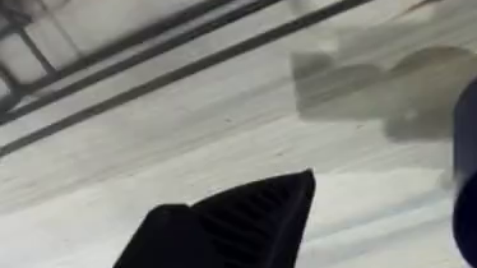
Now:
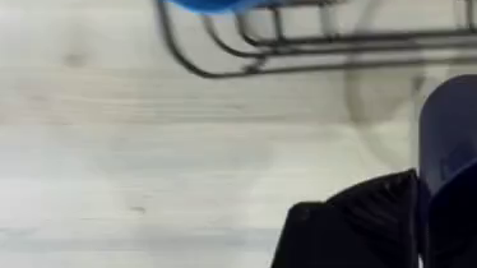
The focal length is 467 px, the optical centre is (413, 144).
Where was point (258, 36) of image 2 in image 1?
out of view
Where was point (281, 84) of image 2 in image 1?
[57, 145]
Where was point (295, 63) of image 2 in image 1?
[54, 113]
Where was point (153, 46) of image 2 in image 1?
out of view
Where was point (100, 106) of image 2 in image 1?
out of view
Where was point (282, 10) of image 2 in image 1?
out of view
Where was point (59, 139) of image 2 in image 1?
out of view
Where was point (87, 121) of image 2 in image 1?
out of view
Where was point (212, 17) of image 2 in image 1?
out of view
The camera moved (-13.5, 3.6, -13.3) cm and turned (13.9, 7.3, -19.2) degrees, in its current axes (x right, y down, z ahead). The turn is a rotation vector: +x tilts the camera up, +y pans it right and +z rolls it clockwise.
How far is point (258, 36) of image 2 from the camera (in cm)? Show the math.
Same point in image 1: out of view, so can't triangulate
Depth ≈ 37.1 cm
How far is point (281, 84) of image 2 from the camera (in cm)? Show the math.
Same point in image 1: (57, 145)
Lens distortion: small
Corrected for the turn = (57, 145) rotated by (-13.9, -7.3, 19.2) degrees = (-43, 122)
Parallax in x = -43 − 281 = -324 px
Pixels from centre = -43 − 413 = -456 px
Depth = (focal length × move right − pixels from centre × move ahead) ÷ parallax = (467 × (-13.5) − (-456) × (-13.3)) ÷ (-324) = (-6304.5 − 6064.8) ÷ (-324) = -12369.3 ÷ (-324) = 38.2 cm
